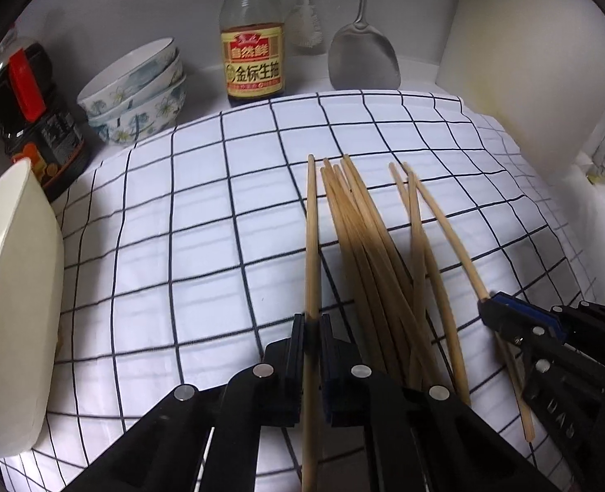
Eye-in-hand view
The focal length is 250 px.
From the viewpoint of this photo, the single pale wooden chopstick at 311,230 is 6 inches away.
The estimated distance from the metal spatula at 363,61 to the yellow label at 252,61 is 5 inches.
Comparing the yellow label at 252,61 with the metal spatula at 363,61, the object at greater depth is the metal spatula.
The camera is separated from the spot at 190,242 by 6 inches.
Looking through the camera, the spot at 286,303 is about 5 inches away.
